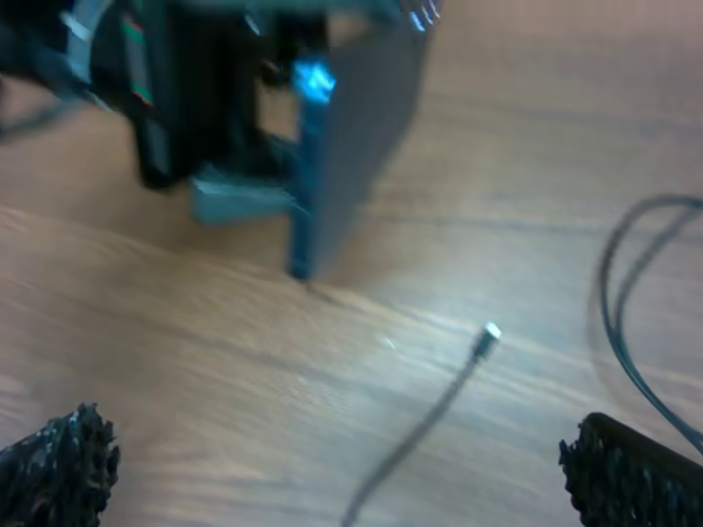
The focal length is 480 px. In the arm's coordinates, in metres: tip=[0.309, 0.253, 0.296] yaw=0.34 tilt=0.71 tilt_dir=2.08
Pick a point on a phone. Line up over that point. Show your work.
Phone: at (356, 139)
Going straight down, the gripper lands at: (404, 404)
Error right in the picture ≈ -0.005 m
Error up in the picture ≈ 0.092 m
Picture right, in the arm's axes = (cos(yaw), sin(yaw)) = (cos(0.34), sin(0.34)) = (0.943, 0.333)
Picture up, in the arm's axes = (-sin(yaw), cos(yaw)) = (-0.333, 0.943)
Move = error right * picture right + error up * picture up = -0.005 * (0.943, 0.333) + 0.092 * (-0.333, 0.943) = (-0.035, 0.085) m
Goal = tip + move = (0.309, 0.253) + (-0.035, 0.085) = (0.274, 0.338) m
Length of the move = sqrt((-0.035)^2 + 0.085^2) = 0.092 m
Lined up before the move (within 0.02 m)? 0.092 >= 0.02, so no
